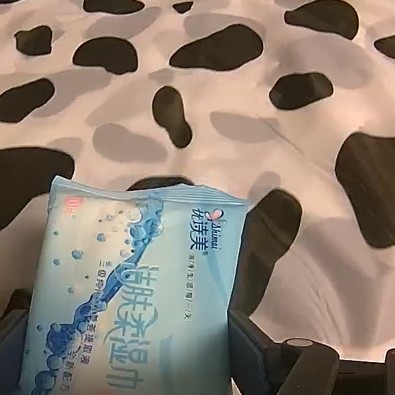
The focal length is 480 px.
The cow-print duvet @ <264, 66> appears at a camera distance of 15 inches.
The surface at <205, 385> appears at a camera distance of 5 inches.
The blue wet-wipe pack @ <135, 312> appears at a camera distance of 5 inches.
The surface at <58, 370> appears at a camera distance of 5 inches.
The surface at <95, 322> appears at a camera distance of 5 inches.
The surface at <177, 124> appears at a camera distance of 14 inches.
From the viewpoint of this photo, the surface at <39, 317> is 5 inches away.
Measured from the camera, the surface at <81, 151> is 13 inches away.
